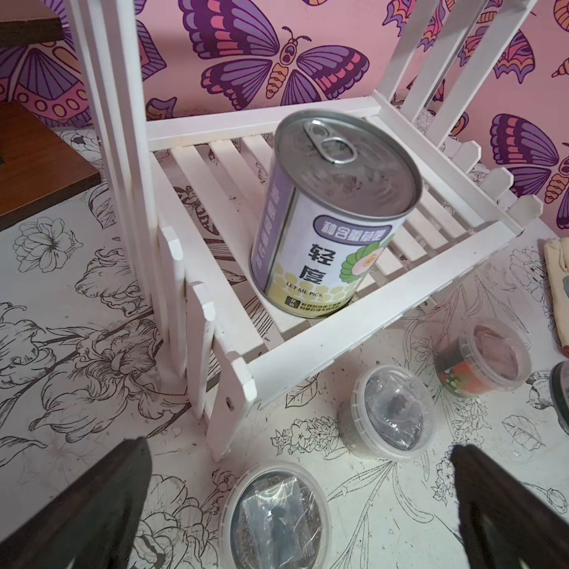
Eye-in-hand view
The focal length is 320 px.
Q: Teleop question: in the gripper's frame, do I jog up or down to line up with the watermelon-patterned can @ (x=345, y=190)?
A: up
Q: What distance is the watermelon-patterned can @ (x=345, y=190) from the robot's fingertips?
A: 10.1 centimeters
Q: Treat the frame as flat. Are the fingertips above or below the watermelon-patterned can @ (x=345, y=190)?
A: below
